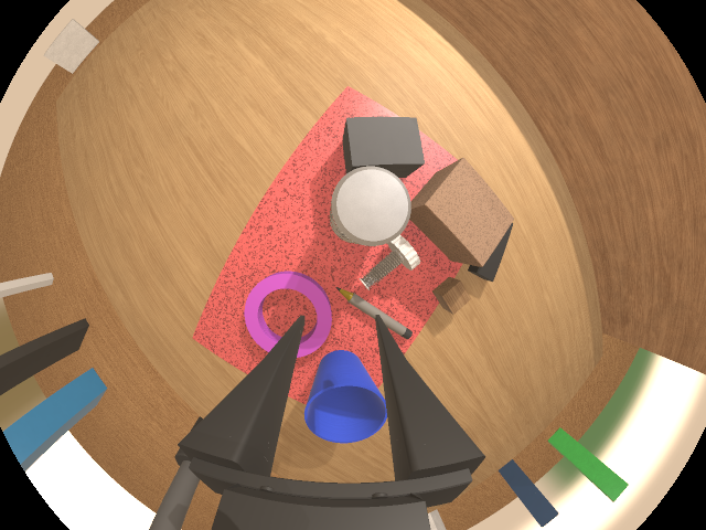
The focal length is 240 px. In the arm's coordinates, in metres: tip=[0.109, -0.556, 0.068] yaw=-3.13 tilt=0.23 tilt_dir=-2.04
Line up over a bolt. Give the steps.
Bolt: pixel (393, 261)
Spot straight below the gripper: (333, 283)
Gap right in the picture ≈ 0.070 m
Gap up in the picture ≈ 0.031 m
Picture right, in the arm's axes = (cos(yaw), sin(yaw)) = (cos(-3.13), sin(-3.13)) = (-1.000, -0.012)
Picture up, in the arm's axes = (-sin(yaw), cos(yaw)) = (0.012, -1.000)
Move = gap right * picture right + gap up * picture up = 0.070 * (-1.000, -0.012) + 0.031 * (0.012, -1.000) = (-0.070, -0.032) m
New position = tip + move = (0.109, -0.556) + (-0.070, -0.032) = (0.039, -0.588) m
Length of the move = sqrt((-0.070)^2 + (-0.032)^2) = 0.077 m
Already lined up (within 0.02 m)? 0.077 >= 0.02, so no
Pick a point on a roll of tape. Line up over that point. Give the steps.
Roll of tape: pixel (301, 285)
Spot straight below the gripper: (333, 283)
Gap right in the picture ≈ -0.039 m
Gap up in the picture ≈ 0.003 m
Picture right, in the arm's axes = (cos(yaw), sin(yaw)) = (cos(-3.13), sin(-3.13)) = (-1.000, -0.012)
Picture up, in the arm's axes = (-sin(yaw), cos(yaw)) = (0.012, -1.000)
Move = gap right * picture right + gap up * picture up = -0.039 * (-1.000, -0.012) + 0.003 * (0.012, -1.000) = (0.039, -0.003) m
New position = tip + move = (0.109, -0.556) + (0.039, -0.003) = (0.148, -0.559) m
Length of the move = sqrt(0.039^2 + (-0.003)^2) = 0.039 m
Already lined up (within 0.02 m)? 0.039 >= 0.02, so no
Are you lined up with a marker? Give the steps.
Marker: pixel (373, 310)
Spot straight below the gripper: (333, 283)
Gap right in the picture ≈ 0.050 m
Gap up in the picture ≈ -0.035 m
Picture right, in the arm's axes = (cos(yaw), sin(yaw)) = (cos(-3.13), sin(-3.13)) = (-1.000, -0.012)
Picture up, in the arm's axes = (-sin(yaw), cos(yaw)) = (0.012, -1.000)
Move = gap right * picture right + gap up * picture up = 0.050 * (-1.000, -0.012) + (-0.035) * (0.012, -1.000) = (-0.050, 0.034) m
New position = tip + move = (0.109, -0.556) + (-0.050, 0.034) = (0.059, -0.522) m
Length of the move = sqrt((-0.050)^2 + 0.034^2) = 0.060 m
Lined up (within 0.02 m)? 0.060 >= 0.02, so no
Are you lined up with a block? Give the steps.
Block: pixel (383, 144)
Spot straight below the gripper: (333, 283)
Gap right in the picture ≈ 0.053 m
Gap up in the picture ≈ 0.160 m
Picture right, in the arm's axes = (cos(yaw), sin(yaw)) = (cos(-3.13), sin(-3.13)) = (-1.000, -0.012)
Picture up, in the arm's axes = (-sin(yaw), cos(yaw)) = (0.012, -1.000)
Move = gap right * picture right + gap up * picture up = 0.053 * (-1.000, -0.012) + 0.160 * (0.012, -1.000) = (-0.051, -0.161) m
New position = tip + move = (0.109, -0.556) + (-0.051, -0.161) = (0.058, -0.717) m
Length of the move = sqrt((-0.051)^2 + (-0.161)^2) = 0.169 m
Lined up (within 0.02 m)? 0.169 >= 0.02, so no
